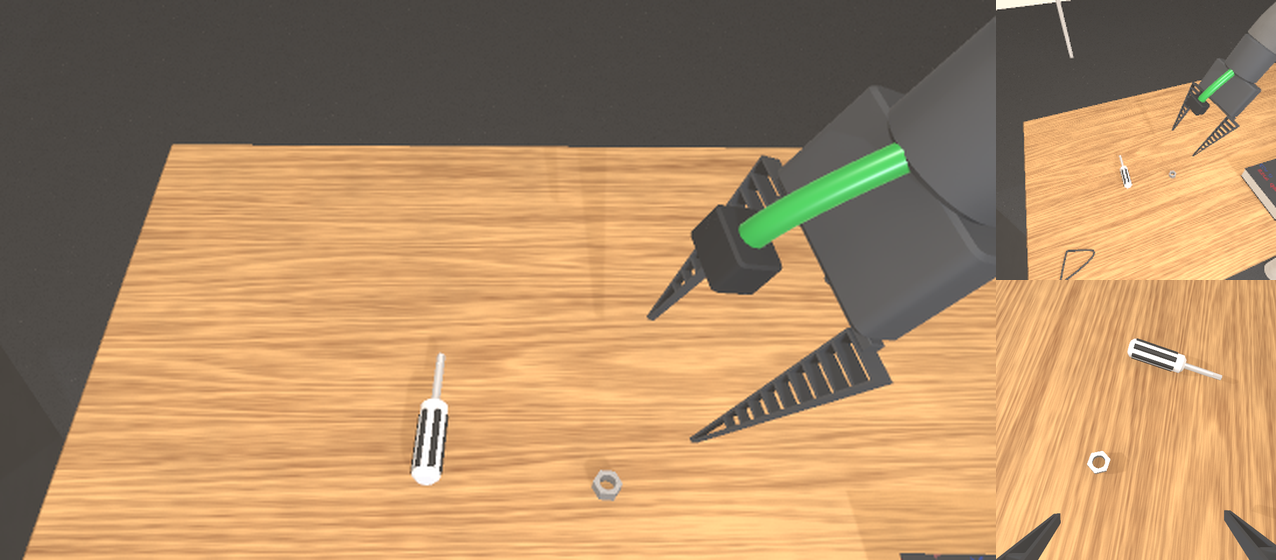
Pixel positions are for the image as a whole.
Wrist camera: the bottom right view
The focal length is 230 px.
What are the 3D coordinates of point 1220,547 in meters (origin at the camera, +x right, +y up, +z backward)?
(0.069, -0.104, -0.180)

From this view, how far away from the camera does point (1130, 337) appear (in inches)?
9.31

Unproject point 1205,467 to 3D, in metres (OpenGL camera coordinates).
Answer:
(0.062, -0.043, -0.201)

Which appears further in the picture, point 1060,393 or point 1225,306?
point 1225,306

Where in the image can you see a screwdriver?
[1164, 358]

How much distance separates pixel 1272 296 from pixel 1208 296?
95mm

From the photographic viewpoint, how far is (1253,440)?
216 mm

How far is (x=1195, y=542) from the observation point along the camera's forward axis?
0.179m

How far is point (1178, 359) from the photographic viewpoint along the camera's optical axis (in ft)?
0.700

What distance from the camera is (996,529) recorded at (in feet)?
0.544

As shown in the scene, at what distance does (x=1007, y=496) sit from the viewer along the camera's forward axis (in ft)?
0.570

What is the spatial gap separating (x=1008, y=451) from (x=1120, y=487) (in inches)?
3.67

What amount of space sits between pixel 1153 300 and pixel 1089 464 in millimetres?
197

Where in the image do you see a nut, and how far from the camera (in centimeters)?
(1093,457), 18.3 centimeters

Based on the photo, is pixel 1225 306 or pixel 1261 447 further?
pixel 1225 306

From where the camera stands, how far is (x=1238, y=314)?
27.0 centimetres

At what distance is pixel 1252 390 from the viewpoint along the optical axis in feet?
0.773

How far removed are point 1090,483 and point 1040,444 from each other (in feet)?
0.170
